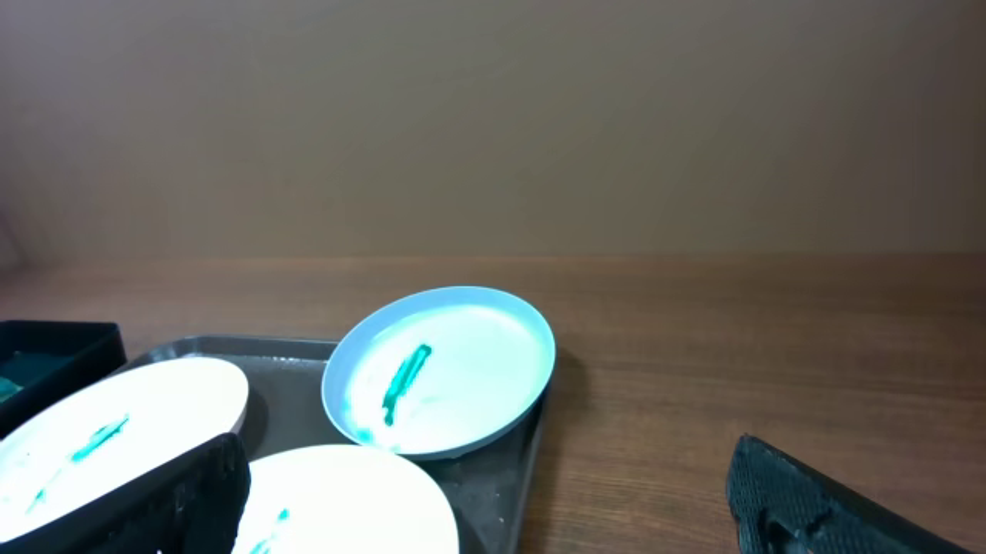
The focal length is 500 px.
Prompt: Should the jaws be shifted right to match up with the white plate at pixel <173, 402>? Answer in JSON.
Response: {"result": false}

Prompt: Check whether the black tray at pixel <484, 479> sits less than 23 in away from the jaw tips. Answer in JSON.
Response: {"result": true}

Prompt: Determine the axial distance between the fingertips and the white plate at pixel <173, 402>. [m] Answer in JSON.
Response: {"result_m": 0.267}

